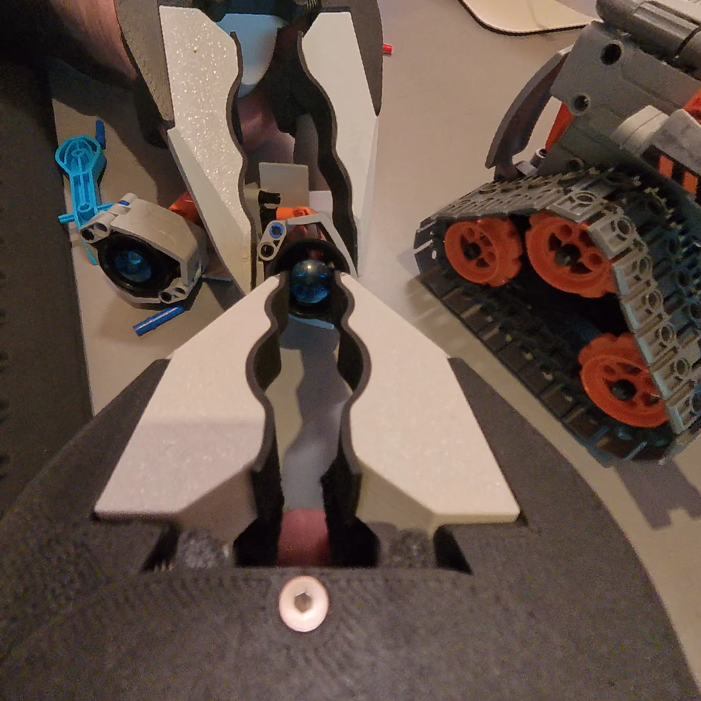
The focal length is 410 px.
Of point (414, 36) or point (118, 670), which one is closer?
point (118, 670)

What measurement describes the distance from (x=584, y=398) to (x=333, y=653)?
6.73 inches

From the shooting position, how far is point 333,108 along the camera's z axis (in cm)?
15.3

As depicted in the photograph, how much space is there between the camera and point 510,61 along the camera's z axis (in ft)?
1.018

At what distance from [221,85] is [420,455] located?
0.455ft

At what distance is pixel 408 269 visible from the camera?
216 millimetres

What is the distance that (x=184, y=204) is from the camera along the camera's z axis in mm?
188

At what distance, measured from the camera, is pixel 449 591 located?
0.180 ft

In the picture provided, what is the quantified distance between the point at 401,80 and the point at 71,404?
295 mm

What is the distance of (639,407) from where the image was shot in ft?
0.565

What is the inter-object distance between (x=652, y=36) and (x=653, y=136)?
0.031m

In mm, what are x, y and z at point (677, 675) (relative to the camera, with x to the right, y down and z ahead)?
(36, 36, 55)

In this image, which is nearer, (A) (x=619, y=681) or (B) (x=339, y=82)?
(A) (x=619, y=681)

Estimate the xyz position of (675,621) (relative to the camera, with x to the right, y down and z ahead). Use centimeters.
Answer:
(10.7, 9.0, 16.1)

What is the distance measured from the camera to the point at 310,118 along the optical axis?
0.174m

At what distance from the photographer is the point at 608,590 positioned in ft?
0.202

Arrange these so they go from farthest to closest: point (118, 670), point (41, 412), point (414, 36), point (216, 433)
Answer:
point (414, 36) → point (41, 412) → point (216, 433) → point (118, 670)

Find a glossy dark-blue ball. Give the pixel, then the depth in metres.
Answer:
[306,276], 0.145 metres
